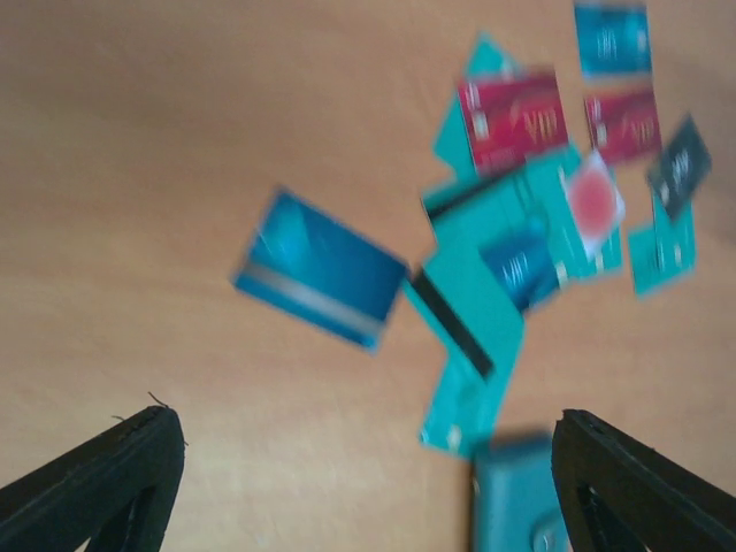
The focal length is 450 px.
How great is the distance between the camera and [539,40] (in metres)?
0.298

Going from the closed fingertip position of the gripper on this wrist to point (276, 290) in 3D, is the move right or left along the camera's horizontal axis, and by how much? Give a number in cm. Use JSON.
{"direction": "left", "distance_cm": 4.3}

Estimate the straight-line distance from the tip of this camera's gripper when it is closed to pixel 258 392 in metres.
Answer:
0.135

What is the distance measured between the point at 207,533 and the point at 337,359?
10.0 centimetres

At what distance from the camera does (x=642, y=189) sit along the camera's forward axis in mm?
352

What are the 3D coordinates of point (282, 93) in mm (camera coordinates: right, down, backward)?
(-40, -88, -219)

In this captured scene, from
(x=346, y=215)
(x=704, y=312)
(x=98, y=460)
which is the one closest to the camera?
(x=98, y=460)

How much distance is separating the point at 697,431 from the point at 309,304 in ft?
1.266

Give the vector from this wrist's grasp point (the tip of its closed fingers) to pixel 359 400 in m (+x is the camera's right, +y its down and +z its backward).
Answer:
(-0.003, 0.035, -0.147)

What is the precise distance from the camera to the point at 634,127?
0.346 metres

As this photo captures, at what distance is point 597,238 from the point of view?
0.329 metres

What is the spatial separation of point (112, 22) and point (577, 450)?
22.4cm

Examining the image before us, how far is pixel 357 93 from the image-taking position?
9.36 inches

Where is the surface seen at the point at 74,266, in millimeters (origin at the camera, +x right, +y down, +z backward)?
(-118, -3, -182)

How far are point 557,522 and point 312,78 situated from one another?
303 millimetres

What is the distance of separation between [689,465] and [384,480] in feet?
1.027

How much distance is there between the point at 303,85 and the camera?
0.224 meters

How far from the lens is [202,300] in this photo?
0.205 metres

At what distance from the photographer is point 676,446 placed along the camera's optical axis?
1.253ft

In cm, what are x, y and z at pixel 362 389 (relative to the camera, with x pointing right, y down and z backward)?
(-0.1, 6.3, -24.3)

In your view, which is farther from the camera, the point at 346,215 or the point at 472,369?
the point at 472,369

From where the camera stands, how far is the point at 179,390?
201 millimetres

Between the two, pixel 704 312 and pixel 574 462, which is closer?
pixel 574 462

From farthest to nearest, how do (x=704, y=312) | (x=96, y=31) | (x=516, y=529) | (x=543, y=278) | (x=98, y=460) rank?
(x=704, y=312), (x=543, y=278), (x=516, y=529), (x=96, y=31), (x=98, y=460)

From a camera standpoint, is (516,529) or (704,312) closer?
(516,529)

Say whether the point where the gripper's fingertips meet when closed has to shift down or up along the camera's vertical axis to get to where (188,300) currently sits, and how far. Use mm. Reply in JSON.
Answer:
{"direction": "up", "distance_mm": 21}

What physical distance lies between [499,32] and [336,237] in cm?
17.3
